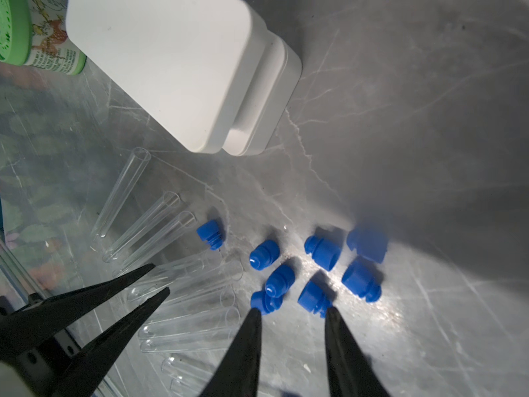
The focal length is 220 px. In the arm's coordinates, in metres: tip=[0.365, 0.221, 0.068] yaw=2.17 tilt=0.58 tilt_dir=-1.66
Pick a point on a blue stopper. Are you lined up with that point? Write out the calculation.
Blue stopper: at (279, 282)
Going straight down, the gripper lands at: (326, 269)
Gap right in the picture ≈ -0.027 m
Gap up in the picture ≈ -0.009 m
Picture right, in the arm's axes = (cos(yaw), sin(yaw)) = (cos(2.17), sin(2.17)) = (-0.564, 0.826)
Picture up, in the arm's axes = (-sin(yaw), cos(yaw)) = (-0.826, -0.564)
Move = gap right * picture right + gap up * picture up = -0.027 * (-0.564, 0.826) + (-0.009) * (-0.826, -0.564) = (0.023, -0.017) m
Goal = tip + move = (0.365, 0.221) + (0.023, -0.017) = (0.388, 0.204) m
Length of the move = sqrt(0.023^2 + (-0.017)^2) = 0.029 m
Lined up (within 0.02 m)? 0.029 >= 0.02, so no
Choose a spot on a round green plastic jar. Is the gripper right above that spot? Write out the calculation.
Round green plastic jar: at (26, 32)
Going straight down, the gripper lands at: (326, 269)
Gap right in the picture ≈ -0.262 m
Gap up in the picture ≈ 0.169 m
Picture right, in the arm's axes = (cos(yaw), sin(yaw)) = (cos(2.17), sin(2.17)) = (-0.564, 0.826)
Picture up, in the arm's axes = (-sin(yaw), cos(yaw)) = (-0.826, -0.564)
Move = gap right * picture right + gap up * picture up = -0.262 * (-0.564, 0.826) + 0.169 * (-0.826, -0.564) = (0.008, -0.312) m
Goal = tip + move = (0.365, 0.221) + (0.008, -0.312) = (0.373, -0.091) m
Length of the move = sqrt(0.008^2 + (-0.312)^2) = 0.312 m
Lined up (within 0.02 m)? 0.312 >= 0.02, so no
